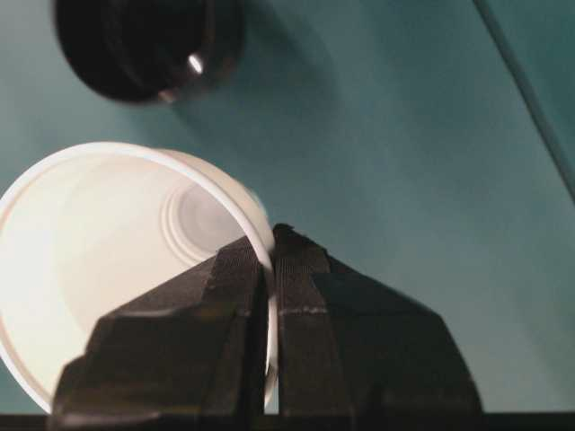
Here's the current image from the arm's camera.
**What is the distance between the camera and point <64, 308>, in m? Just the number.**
0.15

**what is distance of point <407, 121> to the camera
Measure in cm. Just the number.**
29

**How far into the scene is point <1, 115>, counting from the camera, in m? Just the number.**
0.33

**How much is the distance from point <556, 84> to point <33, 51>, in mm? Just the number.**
282

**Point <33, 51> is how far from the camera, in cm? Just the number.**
31

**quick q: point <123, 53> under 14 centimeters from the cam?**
no

